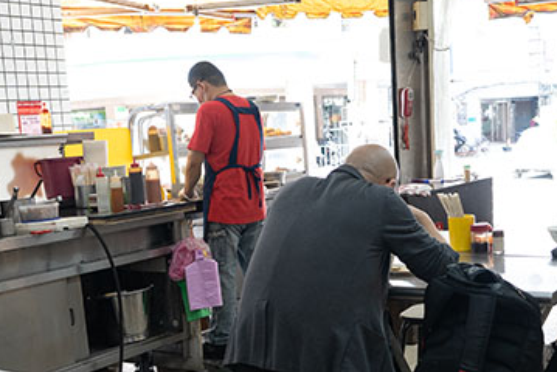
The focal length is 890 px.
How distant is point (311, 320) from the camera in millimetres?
2750

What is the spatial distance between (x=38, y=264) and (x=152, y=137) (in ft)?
6.81

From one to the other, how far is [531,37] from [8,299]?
10.4 m

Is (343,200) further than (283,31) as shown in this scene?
No

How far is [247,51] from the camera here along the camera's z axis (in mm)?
11808

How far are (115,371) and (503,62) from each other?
984cm

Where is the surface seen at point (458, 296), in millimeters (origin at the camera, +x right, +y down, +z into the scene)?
(518, 320, 2544)

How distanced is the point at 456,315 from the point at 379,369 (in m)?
0.37

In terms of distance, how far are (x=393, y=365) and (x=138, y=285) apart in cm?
236

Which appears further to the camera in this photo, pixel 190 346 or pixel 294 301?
pixel 190 346

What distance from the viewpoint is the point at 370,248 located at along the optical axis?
2780 millimetres

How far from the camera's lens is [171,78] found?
36.7 feet

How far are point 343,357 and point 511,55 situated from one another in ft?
37.6

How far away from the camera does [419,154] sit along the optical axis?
23.9 ft

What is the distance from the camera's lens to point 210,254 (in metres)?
5.00

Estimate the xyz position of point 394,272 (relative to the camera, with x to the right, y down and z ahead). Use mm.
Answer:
(452, 336, 3438)

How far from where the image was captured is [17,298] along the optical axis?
4058mm

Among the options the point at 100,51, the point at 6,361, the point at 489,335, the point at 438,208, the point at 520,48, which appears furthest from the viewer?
the point at 520,48

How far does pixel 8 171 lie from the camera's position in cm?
534

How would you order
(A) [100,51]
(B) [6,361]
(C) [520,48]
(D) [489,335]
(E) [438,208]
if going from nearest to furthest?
1. (D) [489,335]
2. (B) [6,361]
3. (E) [438,208]
4. (A) [100,51]
5. (C) [520,48]

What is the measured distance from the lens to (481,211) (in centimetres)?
572

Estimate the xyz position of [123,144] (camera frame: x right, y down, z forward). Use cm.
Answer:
(-123, -32, 709)

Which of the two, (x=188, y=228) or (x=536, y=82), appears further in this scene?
(x=536, y=82)
